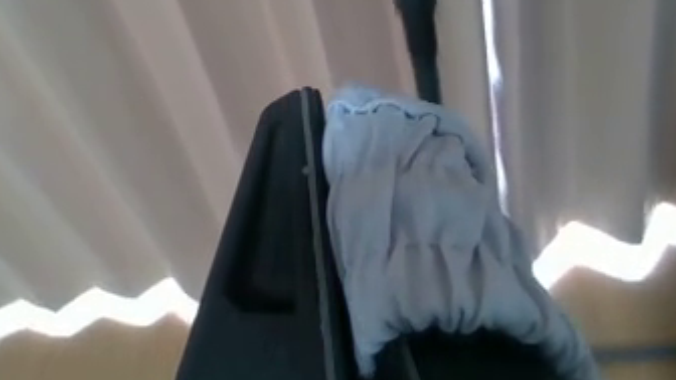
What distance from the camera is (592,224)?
1.095 m

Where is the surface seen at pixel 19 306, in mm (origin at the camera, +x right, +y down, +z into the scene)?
(-650, 239, 1296)

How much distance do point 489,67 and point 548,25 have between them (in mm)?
84

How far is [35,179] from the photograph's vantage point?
3.302ft

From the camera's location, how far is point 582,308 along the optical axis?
3.706ft

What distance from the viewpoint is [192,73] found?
0.848 metres

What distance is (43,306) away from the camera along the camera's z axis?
4.244 ft

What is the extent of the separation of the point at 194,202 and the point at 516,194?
1.645ft

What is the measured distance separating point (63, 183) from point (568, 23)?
77.5cm

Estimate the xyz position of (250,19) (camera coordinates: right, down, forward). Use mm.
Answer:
(-108, -213, 794)

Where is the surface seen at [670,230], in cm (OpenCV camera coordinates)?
(55.3, 6.5, 114.3)

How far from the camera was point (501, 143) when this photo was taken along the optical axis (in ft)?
3.027

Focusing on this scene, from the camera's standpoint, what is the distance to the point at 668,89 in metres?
0.936

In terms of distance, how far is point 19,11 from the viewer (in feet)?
2.519

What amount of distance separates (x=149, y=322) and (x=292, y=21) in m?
0.787

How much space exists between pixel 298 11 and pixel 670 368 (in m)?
0.778

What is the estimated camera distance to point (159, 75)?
2.788 feet

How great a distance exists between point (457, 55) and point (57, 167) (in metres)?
0.625
